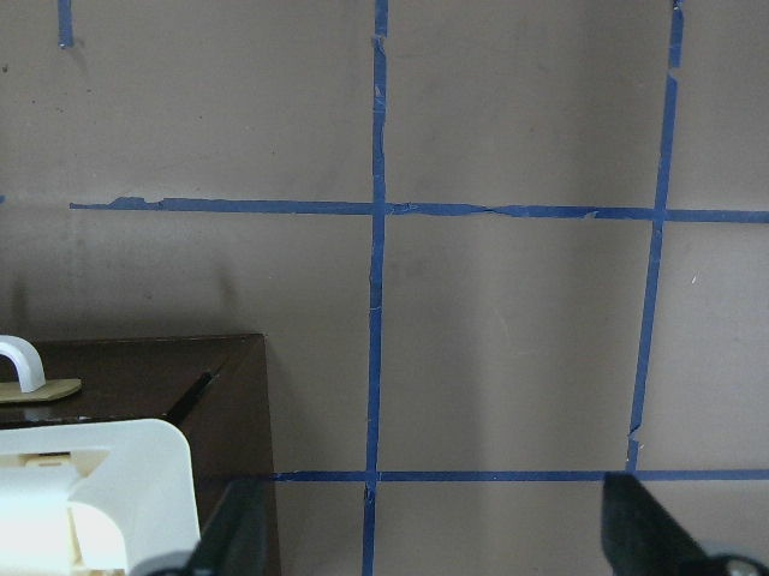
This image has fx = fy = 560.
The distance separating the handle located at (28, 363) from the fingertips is thirty centimetres.
